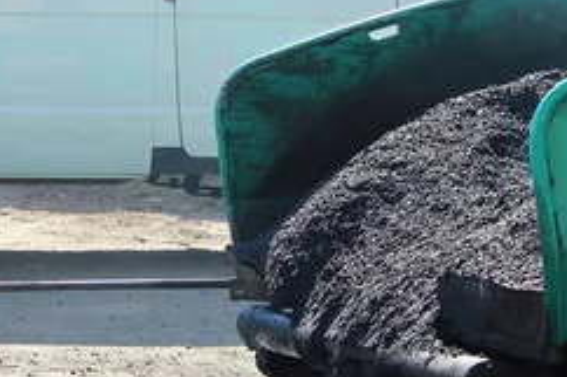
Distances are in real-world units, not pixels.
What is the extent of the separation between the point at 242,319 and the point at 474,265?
141 centimetres

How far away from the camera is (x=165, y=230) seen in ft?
52.5

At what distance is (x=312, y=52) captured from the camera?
898 cm

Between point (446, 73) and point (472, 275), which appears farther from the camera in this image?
point (446, 73)

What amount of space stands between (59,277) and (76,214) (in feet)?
10.8

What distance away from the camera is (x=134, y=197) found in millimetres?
17532

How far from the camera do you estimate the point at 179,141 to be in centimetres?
1355

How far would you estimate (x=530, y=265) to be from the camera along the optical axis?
24.0ft

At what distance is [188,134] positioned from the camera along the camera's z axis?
13.5 m

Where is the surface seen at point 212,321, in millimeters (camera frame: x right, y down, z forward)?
(-367, 685, 11994)

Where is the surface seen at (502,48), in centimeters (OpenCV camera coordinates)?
(86, -55, 913)

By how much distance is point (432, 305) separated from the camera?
25.1 ft

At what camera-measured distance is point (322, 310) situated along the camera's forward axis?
8123 mm

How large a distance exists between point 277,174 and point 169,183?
16.4 feet

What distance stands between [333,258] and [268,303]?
1.44ft

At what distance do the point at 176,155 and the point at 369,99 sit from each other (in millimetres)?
4587

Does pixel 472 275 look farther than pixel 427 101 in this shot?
No

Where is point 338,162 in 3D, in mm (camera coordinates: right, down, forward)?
(216, -101, 9162)

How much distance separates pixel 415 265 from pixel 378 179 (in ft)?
2.21

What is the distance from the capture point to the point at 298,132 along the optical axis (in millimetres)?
9104
